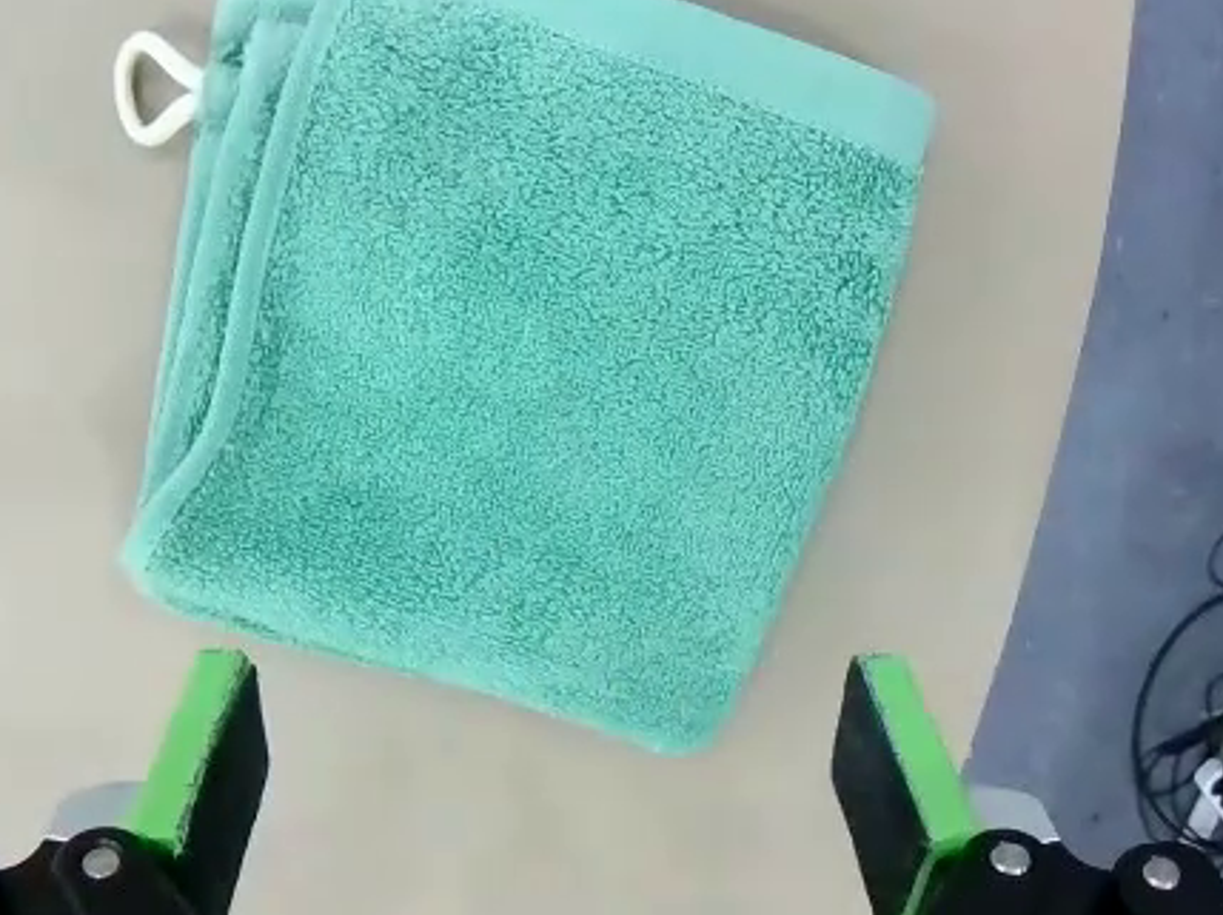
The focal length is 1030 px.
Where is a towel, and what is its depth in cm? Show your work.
Position in the image: (531, 406)
Opposite edges: (181, 232), (856, 423)
Span in the image = √((856 - 181)² + (423 - 232)²) = 702 px
Physical span ≈ 17.9 cm
Depth = focal length · physical span / span in the image = 1030 · 17.9 / 702 = 26.3 cm
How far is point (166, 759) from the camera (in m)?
0.11
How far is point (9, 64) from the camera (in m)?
0.25
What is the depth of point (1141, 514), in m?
1.23
